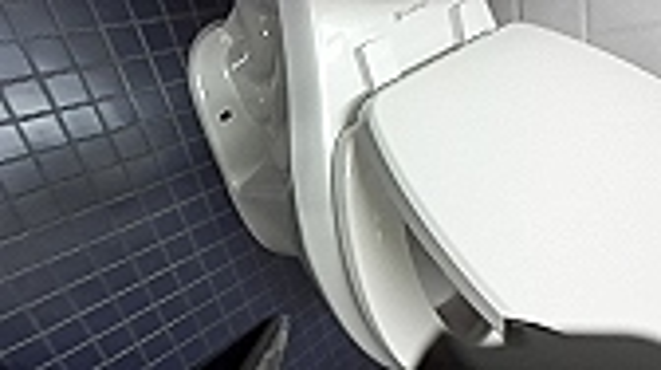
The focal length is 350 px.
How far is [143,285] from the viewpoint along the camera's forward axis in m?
0.640

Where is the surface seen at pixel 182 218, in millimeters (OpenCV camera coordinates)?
(-272, 46, 671)

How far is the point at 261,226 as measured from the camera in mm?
715

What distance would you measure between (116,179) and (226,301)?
0.323 meters

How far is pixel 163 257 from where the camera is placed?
65.7cm

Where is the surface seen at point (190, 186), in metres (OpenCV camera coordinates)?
(-0.259, -0.014, 0.675)

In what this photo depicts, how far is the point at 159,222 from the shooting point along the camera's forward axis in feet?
2.121

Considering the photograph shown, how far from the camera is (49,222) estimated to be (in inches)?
21.63

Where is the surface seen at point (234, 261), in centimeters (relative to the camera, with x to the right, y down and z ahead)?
(-19.3, 14.2, 74.2)

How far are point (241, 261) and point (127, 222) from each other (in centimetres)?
23.7

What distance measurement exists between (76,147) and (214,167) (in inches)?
8.88

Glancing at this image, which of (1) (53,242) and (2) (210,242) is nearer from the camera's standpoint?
(1) (53,242)

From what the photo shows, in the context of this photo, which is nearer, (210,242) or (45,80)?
(45,80)

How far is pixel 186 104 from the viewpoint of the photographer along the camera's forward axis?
657mm

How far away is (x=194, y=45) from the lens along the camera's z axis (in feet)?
2.122

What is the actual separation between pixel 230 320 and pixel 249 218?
0.748ft

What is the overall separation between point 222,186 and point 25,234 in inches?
12.39

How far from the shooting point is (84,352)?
1.950 feet

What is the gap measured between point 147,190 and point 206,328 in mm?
305

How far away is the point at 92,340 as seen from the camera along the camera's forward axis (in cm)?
60.0
